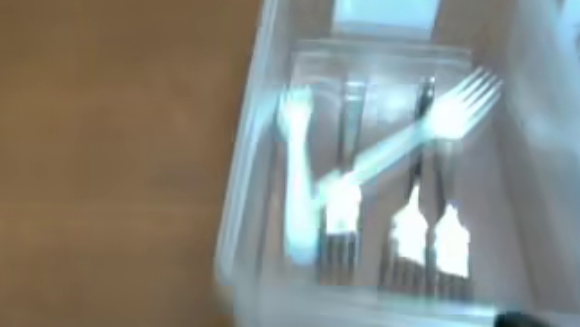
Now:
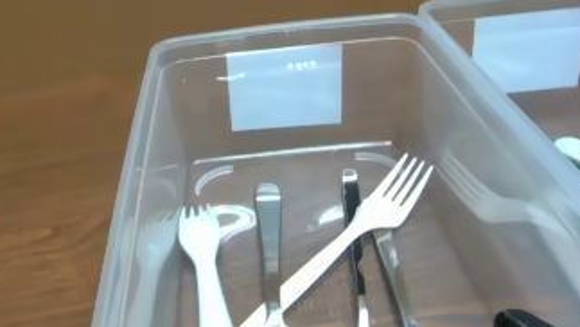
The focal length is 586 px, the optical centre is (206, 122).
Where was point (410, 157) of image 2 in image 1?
[482, 72]
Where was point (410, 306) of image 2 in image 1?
[454, 193]
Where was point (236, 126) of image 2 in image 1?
[338, 16]
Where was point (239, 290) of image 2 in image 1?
[320, 156]
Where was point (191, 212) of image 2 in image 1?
[289, 89]
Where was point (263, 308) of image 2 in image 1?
[336, 171]
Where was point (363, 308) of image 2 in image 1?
[417, 185]
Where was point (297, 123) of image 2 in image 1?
[391, 23]
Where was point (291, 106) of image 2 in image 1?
[390, 9]
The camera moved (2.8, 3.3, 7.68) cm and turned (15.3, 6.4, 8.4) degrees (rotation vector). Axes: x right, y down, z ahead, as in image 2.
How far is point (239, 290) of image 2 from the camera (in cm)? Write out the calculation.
Same point in image 1: (320, 156)
Lens distortion: small
With the camera's turn undone = (320, 156) rotated by (-15.3, -6.4, -8.4) degrees = (273, 304)
Parallax in x = 273 - 239 = 34 px
Pixels from centre = 273 - 206 = 67 px
Depth = (focal length * move right - pixels from centre * move ahead) / parallax = (586 * 2.8 - 67 * 7.68) / 34 = (1640.8 - 514.56) / 34 = 1126.24 / 34 = 33.1 cm
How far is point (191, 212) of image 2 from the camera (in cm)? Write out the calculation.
Same point in image 1: (289, 89)
Lens distortion: small
With the camera's turn undone = (289, 89) rotated by (-15.3, -6.4, -8.4) degrees = (230, 239)
Parallax in x = 230 - 191 = 39 px
Pixels from centre = 230 - 206 = 24 px
Depth = (focal length * move right - pixels from centre * move ahead) / parallax = (586 * 2.8 - 24 * 7.68) / 39 = (1640.8 - 184.32) / 39 = 1456.48 / 39 = 37.3 cm
